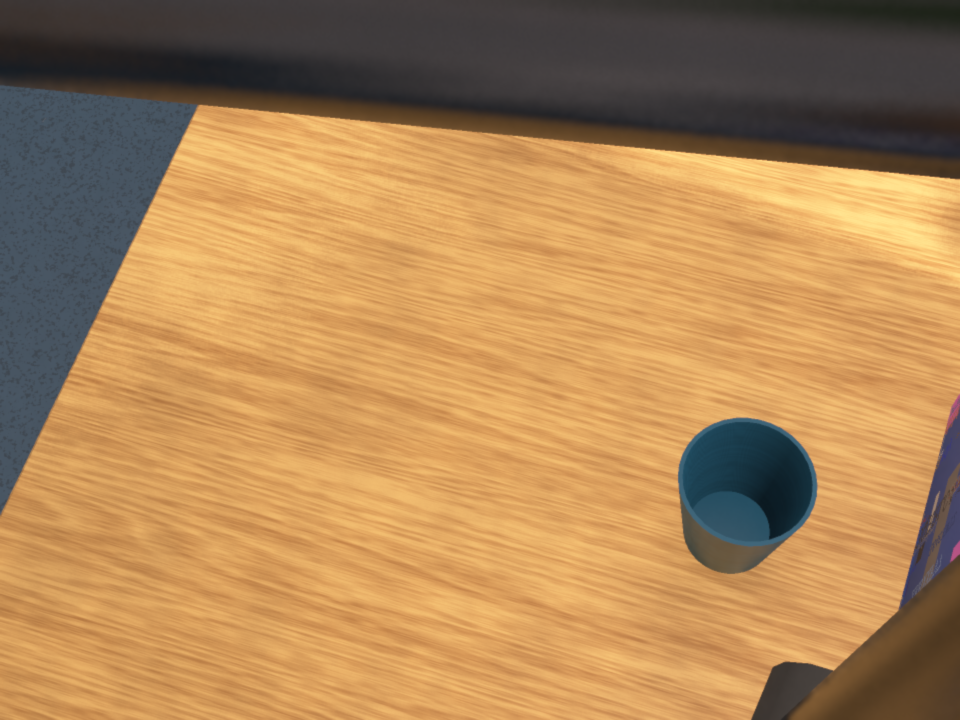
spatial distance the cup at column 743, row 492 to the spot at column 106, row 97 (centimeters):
130.2
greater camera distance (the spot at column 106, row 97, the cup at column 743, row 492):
spot at column 106, row 97
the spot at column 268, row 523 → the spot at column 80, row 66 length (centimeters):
66.6
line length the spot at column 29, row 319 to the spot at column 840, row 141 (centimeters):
170.8
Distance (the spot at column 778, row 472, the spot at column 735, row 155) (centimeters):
69.3
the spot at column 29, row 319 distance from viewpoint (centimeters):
187.7
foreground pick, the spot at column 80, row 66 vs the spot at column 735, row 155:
spot at column 735, row 155
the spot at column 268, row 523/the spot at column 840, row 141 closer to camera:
spot at column 840, row 141
